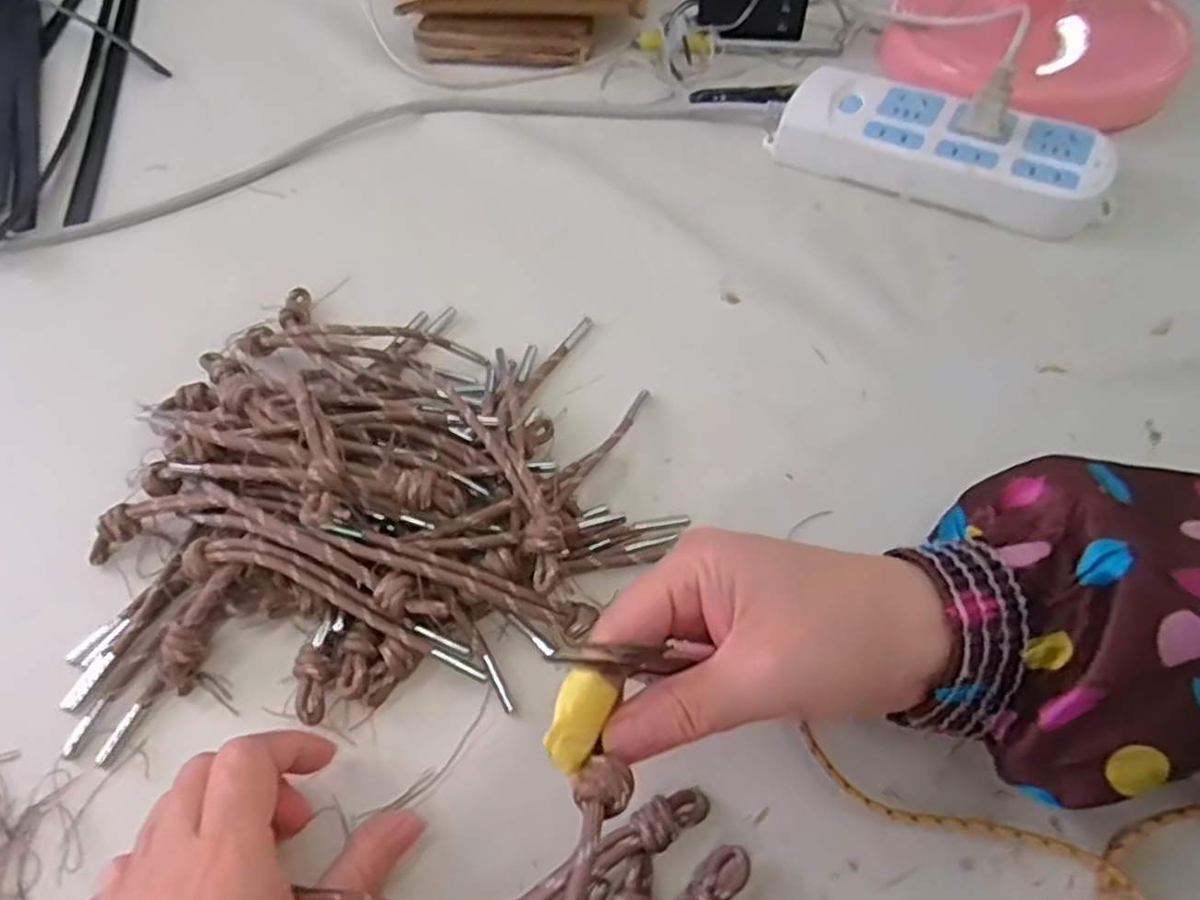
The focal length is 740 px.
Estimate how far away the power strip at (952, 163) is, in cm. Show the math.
Edge pixels: (781, 111), (1111, 195)
True size ≈ 20.4 cm
Size in the image = √((1111 − 781)² + (195 − 111)²) = 341 px
Depth = focal length × true size ÷ size in the image = 740 × 20.4 ÷ 341 = 44.3 cm
